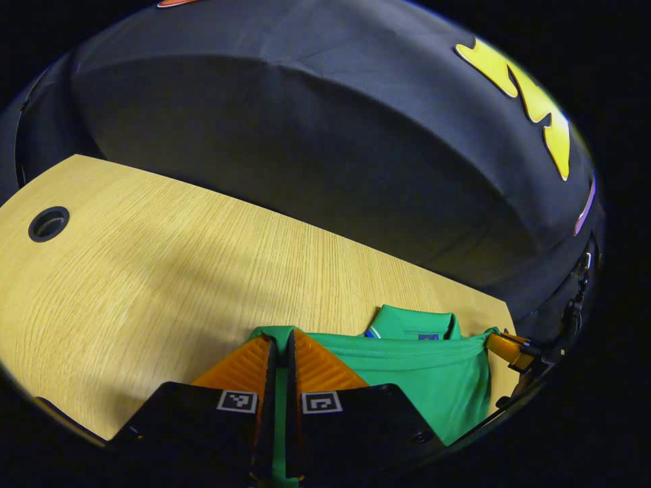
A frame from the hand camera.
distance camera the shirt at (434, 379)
15.8 centimetres
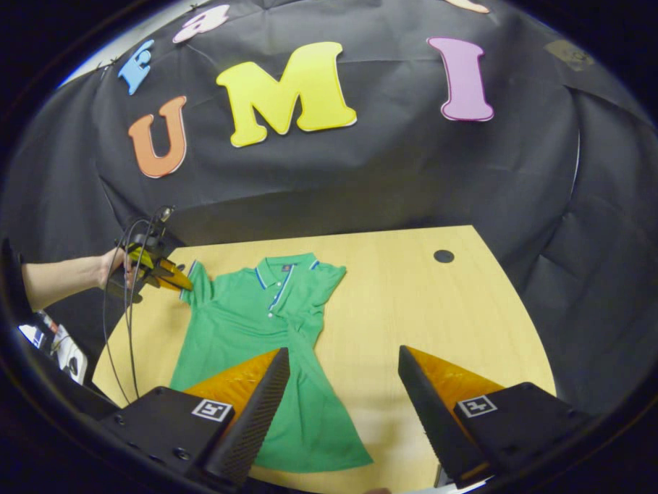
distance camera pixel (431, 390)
8.2 centimetres
